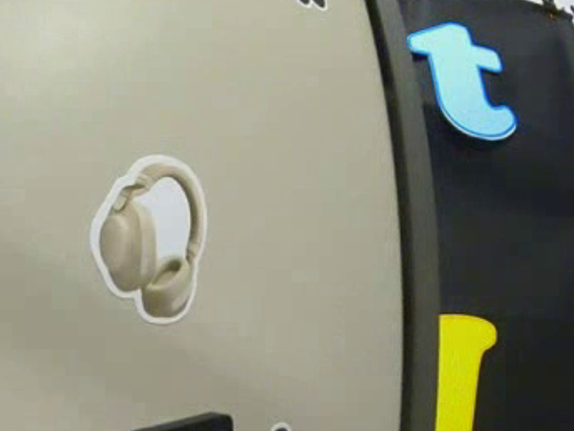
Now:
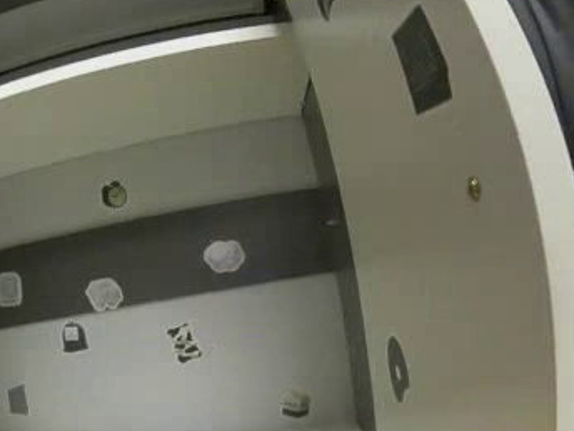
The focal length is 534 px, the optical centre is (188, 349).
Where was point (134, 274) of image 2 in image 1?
hidden
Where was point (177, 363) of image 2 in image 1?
hidden
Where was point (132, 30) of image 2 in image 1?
hidden
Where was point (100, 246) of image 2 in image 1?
hidden
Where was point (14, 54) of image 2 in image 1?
hidden
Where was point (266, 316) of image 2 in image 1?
hidden
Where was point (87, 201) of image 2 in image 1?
hidden
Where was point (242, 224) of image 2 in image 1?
hidden
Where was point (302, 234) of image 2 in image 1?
hidden
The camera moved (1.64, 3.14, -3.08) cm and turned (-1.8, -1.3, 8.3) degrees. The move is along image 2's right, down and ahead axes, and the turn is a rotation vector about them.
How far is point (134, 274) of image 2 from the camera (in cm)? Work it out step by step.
Match in image 1: hidden, so can't triangulate
Depth: about 46.9 cm
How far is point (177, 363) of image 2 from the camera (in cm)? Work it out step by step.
Match in image 1: hidden, so can't triangulate
Depth: about 47.6 cm
